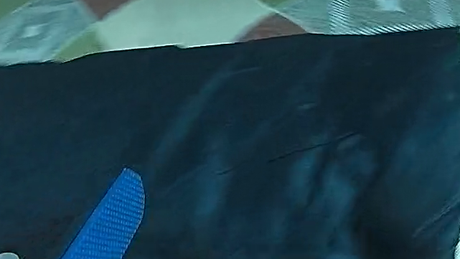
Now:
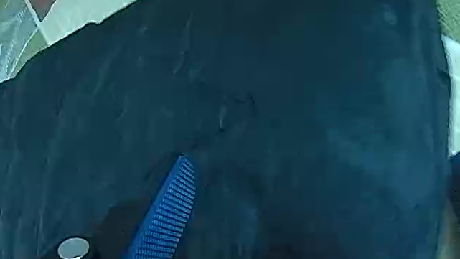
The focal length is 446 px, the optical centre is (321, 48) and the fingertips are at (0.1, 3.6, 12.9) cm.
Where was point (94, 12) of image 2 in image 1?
[168, 37]
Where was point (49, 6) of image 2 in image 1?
[108, 12]
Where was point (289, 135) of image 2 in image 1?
[384, 152]
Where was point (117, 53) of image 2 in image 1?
[225, 78]
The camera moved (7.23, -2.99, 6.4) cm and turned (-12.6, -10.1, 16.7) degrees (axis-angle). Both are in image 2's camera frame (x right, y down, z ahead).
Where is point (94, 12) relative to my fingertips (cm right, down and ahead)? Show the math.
In image 1: (168, 37)
Lens distortion: too large to triangulate
Depth ≈ 23.2 cm
Right of the camera ≈ -13.1 cm
Down from the camera ≈ -2.1 cm
From the fingertips = (right, down, depth) − fingertips = (-13.1, -2.1, 23.2) − (0.1, 3.6, 12.9) = (-13.2, -5.7, 10.3) cm
If I closed now, would that point be between the fingertips? no
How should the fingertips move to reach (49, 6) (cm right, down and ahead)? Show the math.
In image 1: (108, 12)
Lens distortion: too large to triangulate
Depth ≈ 26.9 cm
Right of the camera ≈ -19.0 cm
Down from the camera ≈ -2.9 cm
From the fingertips = (right, down, depth) − fingertips = (-19.0, -2.9, 26.9) − (0.1, 3.6, 12.9) = (-19.1, -6.5, 14.0) cm
If I closed now, would that point be between the fingertips? no
